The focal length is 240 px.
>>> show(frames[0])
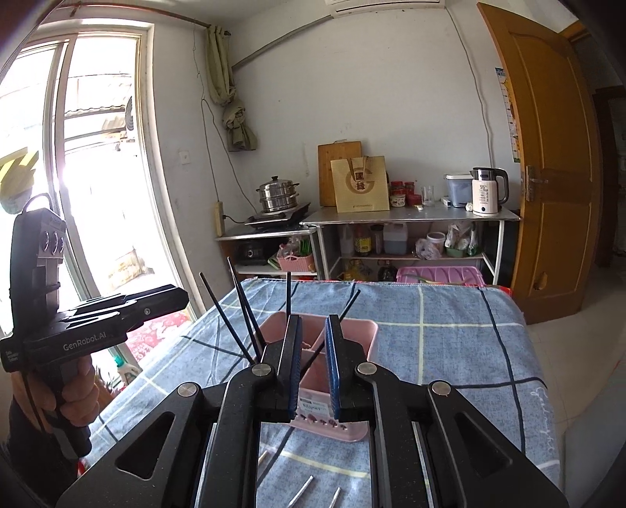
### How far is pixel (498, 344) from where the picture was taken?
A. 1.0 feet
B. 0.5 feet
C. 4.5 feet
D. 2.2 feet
A.

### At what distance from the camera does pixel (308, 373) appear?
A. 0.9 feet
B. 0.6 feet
A.

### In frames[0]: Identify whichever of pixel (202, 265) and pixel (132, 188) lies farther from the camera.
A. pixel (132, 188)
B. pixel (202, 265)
A.

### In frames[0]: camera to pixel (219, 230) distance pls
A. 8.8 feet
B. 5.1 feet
B.

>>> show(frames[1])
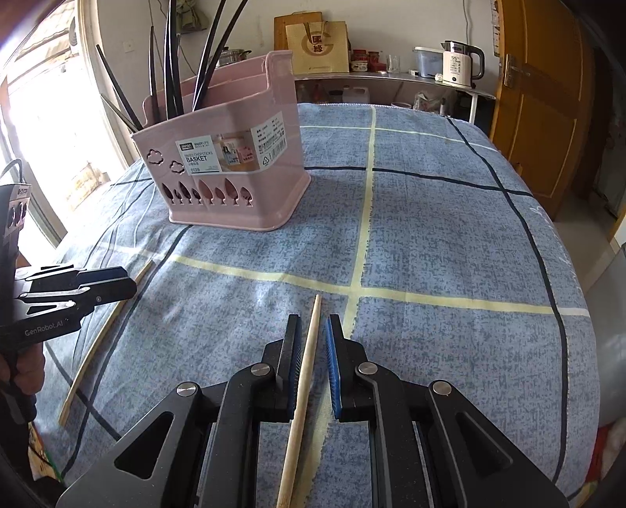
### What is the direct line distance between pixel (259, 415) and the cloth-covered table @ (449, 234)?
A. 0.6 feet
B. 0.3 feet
A.

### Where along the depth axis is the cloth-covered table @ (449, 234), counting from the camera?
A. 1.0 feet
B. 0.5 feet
B.

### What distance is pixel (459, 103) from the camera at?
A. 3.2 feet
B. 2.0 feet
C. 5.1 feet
A.

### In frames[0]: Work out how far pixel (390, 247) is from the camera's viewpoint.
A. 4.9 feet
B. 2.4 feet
A.

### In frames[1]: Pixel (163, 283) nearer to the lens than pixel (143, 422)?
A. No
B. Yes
A.

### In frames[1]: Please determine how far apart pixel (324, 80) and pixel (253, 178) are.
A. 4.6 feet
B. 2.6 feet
A.

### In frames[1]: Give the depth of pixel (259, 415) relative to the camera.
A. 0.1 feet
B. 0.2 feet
B.

